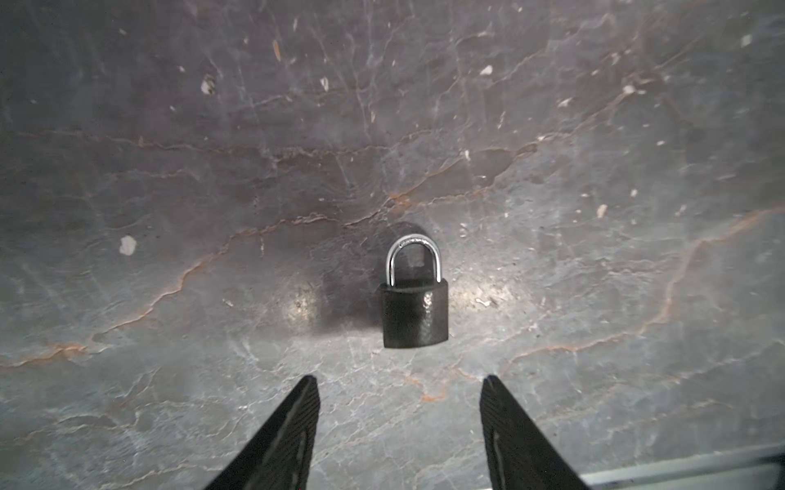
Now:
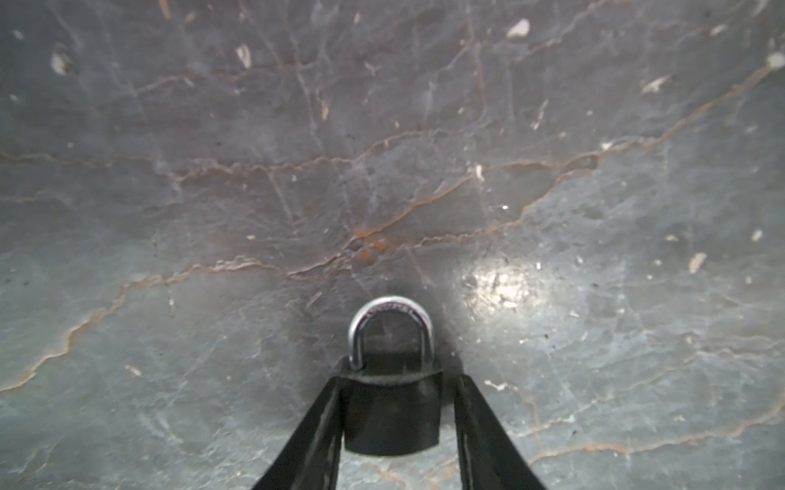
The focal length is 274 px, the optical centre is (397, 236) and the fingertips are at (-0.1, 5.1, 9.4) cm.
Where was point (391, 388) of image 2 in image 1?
[415, 294]
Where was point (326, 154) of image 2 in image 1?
[373, 144]
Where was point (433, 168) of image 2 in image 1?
[439, 152]
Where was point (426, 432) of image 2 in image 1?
[439, 329]
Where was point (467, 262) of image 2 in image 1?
[461, 213]
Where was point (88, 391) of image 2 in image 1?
[191, 321]
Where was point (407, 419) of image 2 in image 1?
[426, 318]
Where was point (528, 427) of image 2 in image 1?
[507, 333]
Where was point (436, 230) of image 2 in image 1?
[441, 192]
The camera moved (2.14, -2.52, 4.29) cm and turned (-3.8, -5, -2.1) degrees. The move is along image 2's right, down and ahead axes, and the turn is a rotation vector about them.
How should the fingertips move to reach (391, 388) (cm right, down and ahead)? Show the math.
Match in image 1: (415, 294)
Lens distortion: small
Corrected for the turn = (415, 294) rotated by (3.8, 5, 2.1) degrees = (437, 277)
Shift in y = 277 - 388 = -111 px
Pixels from centre = 277 - 236 = 41 px
Depth = (focal length · move down - pixels from centre · move ahead) / shift = (274 · (-2.52) - 41 · 4.29) / (-111) = (-690.48 - 175.89) / (-111) = -866.37 / (-111) = 7.8 cm
Right of the camera ≈ -0.2 cm
Down from the camera ≈ 4.0 cm
From the fingertips = (right, down, depth) - fingertips = (-0.2, 4.0, 7.8) - (-0.1, 5.1, 9.4) = (-0.1, -1.1, -1.6) cm
Between the fingers? maybe
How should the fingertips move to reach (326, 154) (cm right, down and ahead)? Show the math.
Match in image 1: (373, 144)
Lens distortion: small
Corrected for the turn = (373, 144) rotated by (3.8, 5, 2.1) degrees = (400, 123)
Shift in x = 400 - 326 = 74 px
Pixels from centre = 400 - 397 = 3 px
Depth = (focal length · move right - pixels from centre · move ahead) / shift = (274 · 2.14 - 3 · 4.29) / 74 = (586.36 - 12.87) / 74 = 573.49 / 74 = 7.7 cm
Right of the camera = (x - centre x) · depth / focal length = (326 - 397) · 7.7 / 274 = -2.0 cm
Down from the camera = (y - centre y) · depth / focal length = (154 - 236) · 7.7 / 274 = -2.3 cm
From the fingertips = (right, down, depth) - fingertips = (-2.0, -2.3, 7.7) - (-0.1, 5.1, 9.4) = (-1.9, -7.4, -1.7) cm
Between the fingers? no
